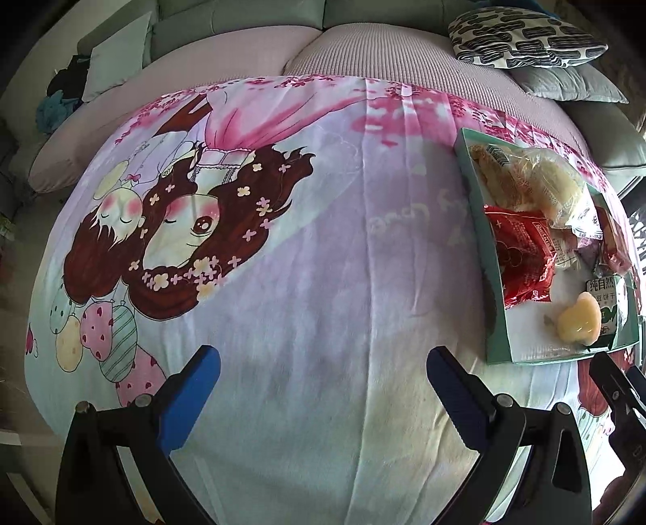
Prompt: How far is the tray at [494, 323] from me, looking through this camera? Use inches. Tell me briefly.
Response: Looks like 5.4 inches.

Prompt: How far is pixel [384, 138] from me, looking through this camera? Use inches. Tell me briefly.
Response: Looks like 8.7 inches.

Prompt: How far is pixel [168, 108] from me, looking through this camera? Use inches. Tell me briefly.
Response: Looks like 10.9 inches.

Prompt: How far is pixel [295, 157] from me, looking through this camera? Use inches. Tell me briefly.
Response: Looks like 8.4 inches.

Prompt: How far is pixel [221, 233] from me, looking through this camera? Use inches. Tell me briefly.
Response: Looks like 7.5 inches.

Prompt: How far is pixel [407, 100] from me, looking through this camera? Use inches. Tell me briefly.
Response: Looks like 9.9 inches.

